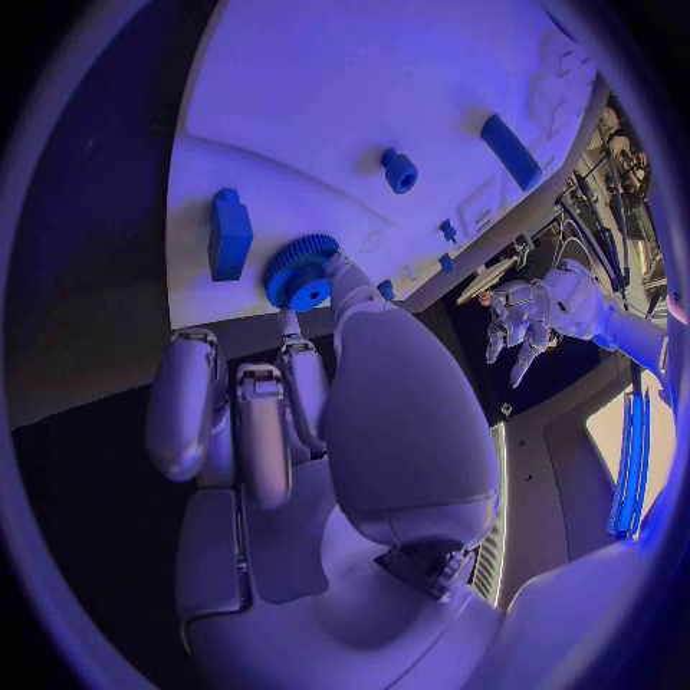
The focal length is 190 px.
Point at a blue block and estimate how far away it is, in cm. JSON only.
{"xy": [229, 235], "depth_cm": 5.6}
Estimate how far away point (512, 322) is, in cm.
20.2
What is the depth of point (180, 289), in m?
0.091
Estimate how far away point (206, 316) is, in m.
0.127
